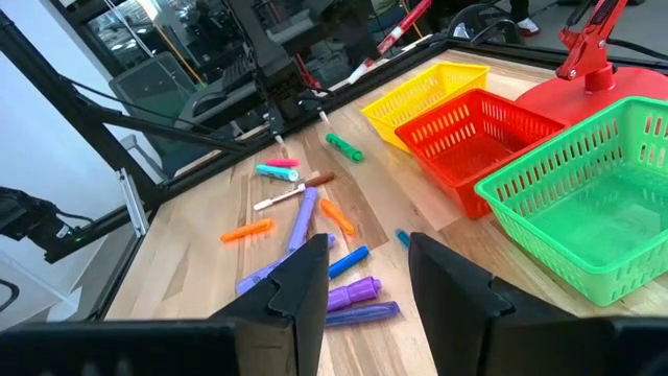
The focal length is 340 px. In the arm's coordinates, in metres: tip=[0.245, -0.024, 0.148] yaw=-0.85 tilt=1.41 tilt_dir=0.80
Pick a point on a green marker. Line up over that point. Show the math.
Green marker: pixel (353, 155)
Spot straight below the gripper: below the picture
Error right in the picture ≈ -0.060 m
Error up in the picture ≈ 0.384 m
Picture right, in the arm's axes = (cos(yaw), sin(yaw)) = (cos(-0.85), sin(-0.85)) = (0.660, -0.751)
Picture up, in the arm's axes = (-sin(yaw), cos(yaw)) = (0.751, 0.660)
Move = error right · picture right + error up · picture up = -0.060 · (0.660, -0.751) + 0.384 · (0.751, 0.660) = (0.249, 0.298) m
Target = tip + move = (0.245, -0.024) + (0.249, 0.298) = (0.494, 0.274) m
Length of the move = √(0.249² + 0.298²) = 0.388 m
Lined up before moving (within 0.02 m)? 0.388 ≥ 0.02, so no
